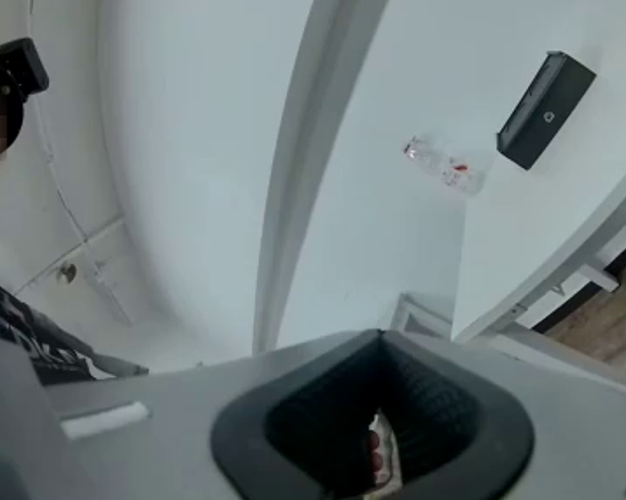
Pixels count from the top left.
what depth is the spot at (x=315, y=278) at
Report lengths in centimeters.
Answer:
150 centimeters
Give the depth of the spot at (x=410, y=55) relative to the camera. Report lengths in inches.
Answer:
25 inches
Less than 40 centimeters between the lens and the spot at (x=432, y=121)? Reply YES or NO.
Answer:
NO
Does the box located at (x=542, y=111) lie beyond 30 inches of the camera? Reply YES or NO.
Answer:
NO
